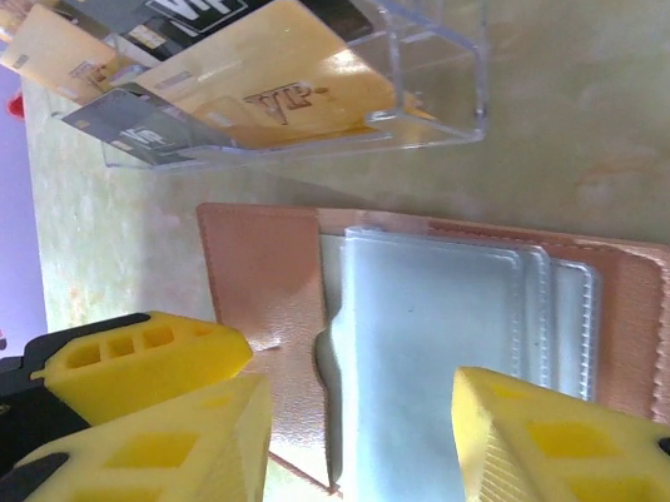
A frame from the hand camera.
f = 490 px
Between the black card at (129,119) and the gold card at (274,79), the one closer to the gripper's fingertips is the gold card.
The vertical direction in the picture that takes the wallet at (261,248) to the gold card at (274,79) is up.
The sideways direction that takes the gripper away from the wallet at (261,248) is right.
the gold card at (274,79) is the destination; in depth from the camera, the wallet at (261,248) goes closer
